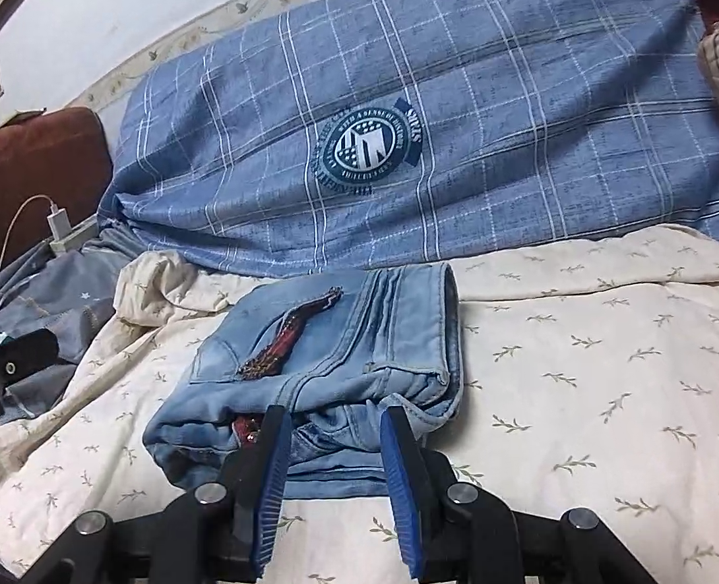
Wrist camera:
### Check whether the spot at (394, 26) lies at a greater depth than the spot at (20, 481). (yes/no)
yes

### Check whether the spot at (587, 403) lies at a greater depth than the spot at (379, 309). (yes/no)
no

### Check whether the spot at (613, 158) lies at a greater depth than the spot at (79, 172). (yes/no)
no

